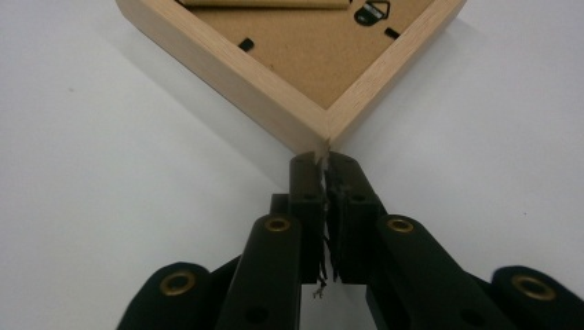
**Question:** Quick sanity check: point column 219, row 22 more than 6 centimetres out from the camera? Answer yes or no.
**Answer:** yes

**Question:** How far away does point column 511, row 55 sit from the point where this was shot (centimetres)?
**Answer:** 16.2

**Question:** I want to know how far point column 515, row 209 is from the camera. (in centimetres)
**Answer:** 12.5

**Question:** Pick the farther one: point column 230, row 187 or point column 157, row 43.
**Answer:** point column 157, row 43

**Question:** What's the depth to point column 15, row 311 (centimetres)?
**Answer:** 9.7

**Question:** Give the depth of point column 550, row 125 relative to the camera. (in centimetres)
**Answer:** 14.4

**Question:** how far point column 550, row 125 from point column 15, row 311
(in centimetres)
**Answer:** 23.0

